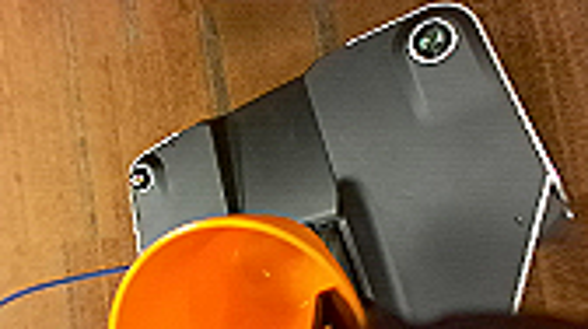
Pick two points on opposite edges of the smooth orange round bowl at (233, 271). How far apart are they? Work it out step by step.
Real size ≈ 8.8 cm
Endpoints: (131, 271), (341, 271)
Size in the image = 341 - 131 = 210 px
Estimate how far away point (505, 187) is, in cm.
35.5
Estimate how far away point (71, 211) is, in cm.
113.2
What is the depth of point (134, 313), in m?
0.141
